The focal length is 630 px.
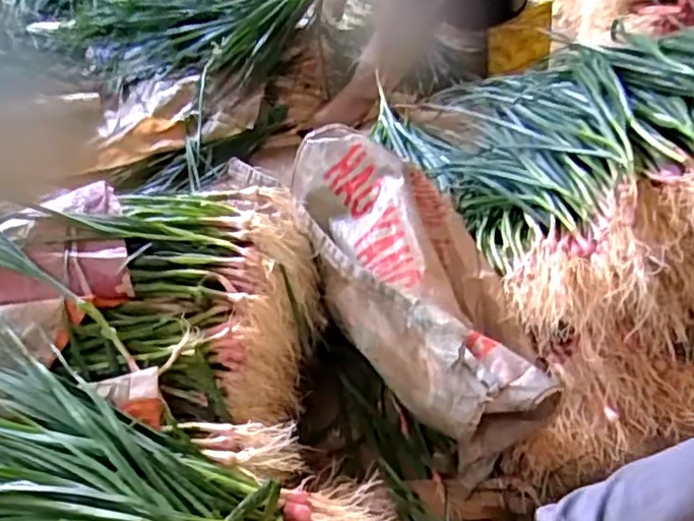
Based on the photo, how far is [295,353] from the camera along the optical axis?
71.6cm

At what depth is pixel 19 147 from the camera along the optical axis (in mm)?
1557

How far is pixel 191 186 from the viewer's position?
1359 mm

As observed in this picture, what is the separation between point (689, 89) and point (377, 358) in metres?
0.459

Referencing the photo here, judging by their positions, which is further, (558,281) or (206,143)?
(206,143)

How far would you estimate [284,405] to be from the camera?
27.39 inches

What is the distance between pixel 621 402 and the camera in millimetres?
648

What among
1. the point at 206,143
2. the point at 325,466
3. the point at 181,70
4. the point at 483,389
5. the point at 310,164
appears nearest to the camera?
the point at 483,389

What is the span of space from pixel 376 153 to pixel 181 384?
37.5 cm

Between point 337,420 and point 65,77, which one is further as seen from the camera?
point 65,77

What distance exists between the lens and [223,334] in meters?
0.663

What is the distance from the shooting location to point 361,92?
157.4 cm

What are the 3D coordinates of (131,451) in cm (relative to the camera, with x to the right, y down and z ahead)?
(-18.6, 16.5, 54.8)

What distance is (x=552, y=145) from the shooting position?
2.490ft

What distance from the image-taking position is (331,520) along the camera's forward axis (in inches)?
21.46

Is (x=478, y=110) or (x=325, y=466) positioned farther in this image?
(x=478, y=110)

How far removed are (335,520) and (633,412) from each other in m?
0.317

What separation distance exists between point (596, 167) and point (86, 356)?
583mm

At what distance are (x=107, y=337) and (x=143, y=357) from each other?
0.042m

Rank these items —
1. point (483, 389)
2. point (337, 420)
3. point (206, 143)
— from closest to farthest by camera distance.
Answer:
point (483, 389) → point (337, 420) → point (206, 143)

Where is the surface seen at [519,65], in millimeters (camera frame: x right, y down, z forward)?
(548, -617, 2008)

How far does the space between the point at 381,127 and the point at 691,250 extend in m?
0.885

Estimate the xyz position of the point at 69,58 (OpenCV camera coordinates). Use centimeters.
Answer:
(-73.4, -53.4, 167.5)
